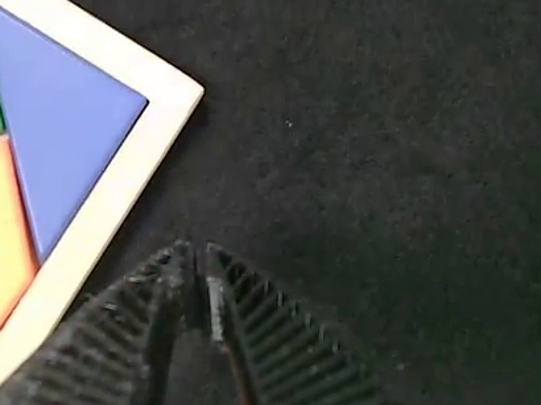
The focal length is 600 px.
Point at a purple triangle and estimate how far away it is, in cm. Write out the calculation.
Location: (56, 127)
Edges: (6, 129), (142, 96)
Size in pixels = √((142 − 6)² + (129 − 96)²) = 140 px
Real size ≈ 3.5 cm
Depth = focal length × real size ÷ size in pixels = 600 × 3.5 ÷ 140 = 15.0 cm
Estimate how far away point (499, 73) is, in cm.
16.7
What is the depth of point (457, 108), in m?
0.165
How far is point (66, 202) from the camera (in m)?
0.151
